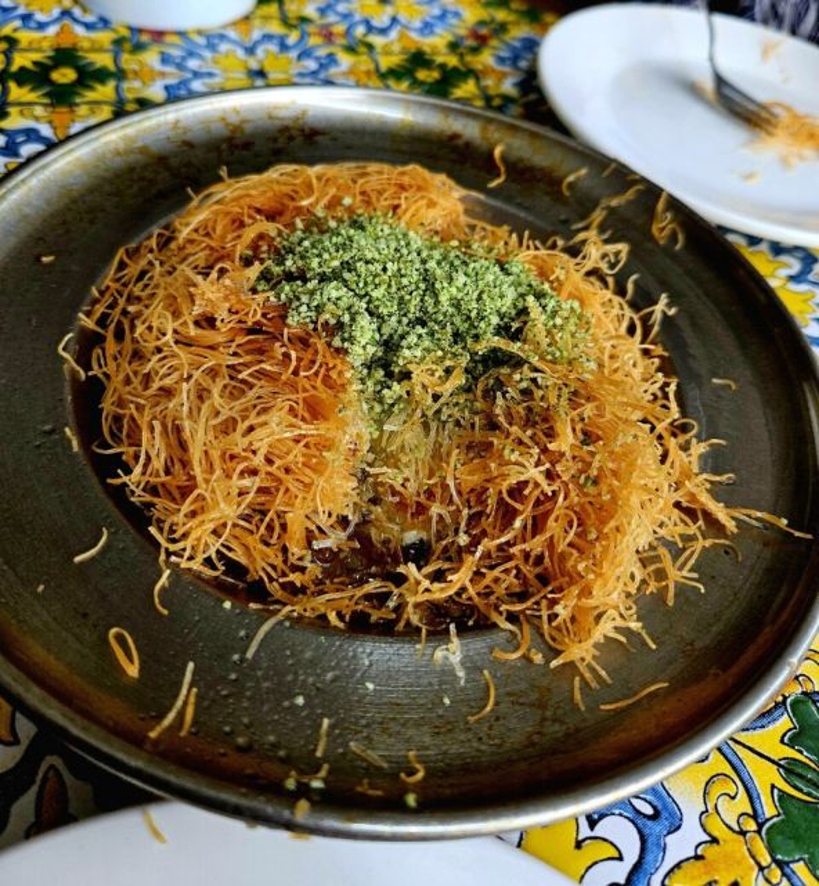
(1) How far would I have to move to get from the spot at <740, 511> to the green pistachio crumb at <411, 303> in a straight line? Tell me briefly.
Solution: About 9.2 centimeters.
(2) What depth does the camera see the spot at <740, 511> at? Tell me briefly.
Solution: The camera is 25.3 centimeters from the spot at <740, 511>.
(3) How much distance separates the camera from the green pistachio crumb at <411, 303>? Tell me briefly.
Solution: The green pistachio crumb at <411, 303> sits about 26.2 centimeters away.
